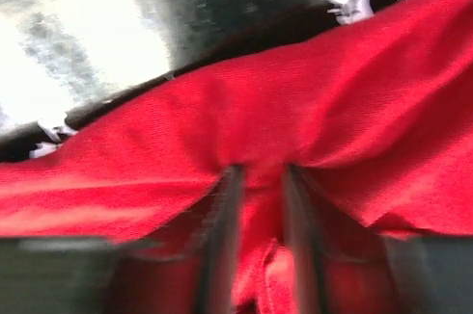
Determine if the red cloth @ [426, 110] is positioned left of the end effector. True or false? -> False.
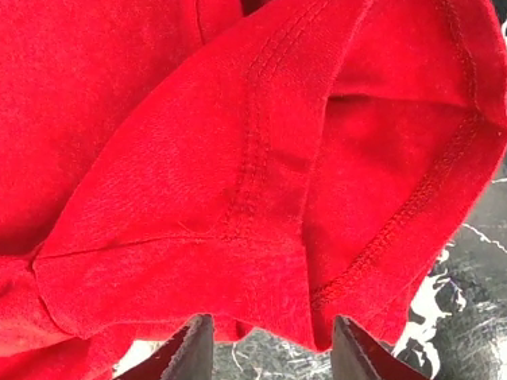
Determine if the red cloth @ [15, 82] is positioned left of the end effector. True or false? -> True.
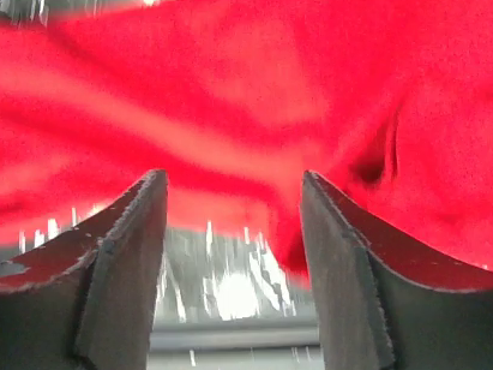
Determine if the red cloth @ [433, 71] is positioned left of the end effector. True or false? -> False.
